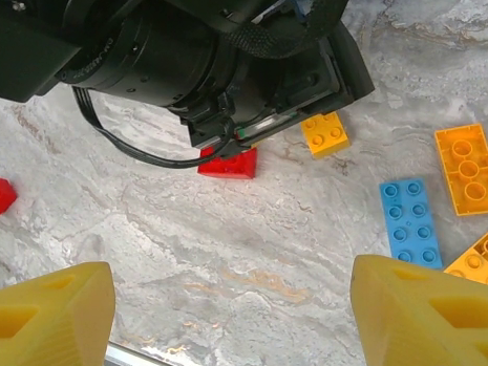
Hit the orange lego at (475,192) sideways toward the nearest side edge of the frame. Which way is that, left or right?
right

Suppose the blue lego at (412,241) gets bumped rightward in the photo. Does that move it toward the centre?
no

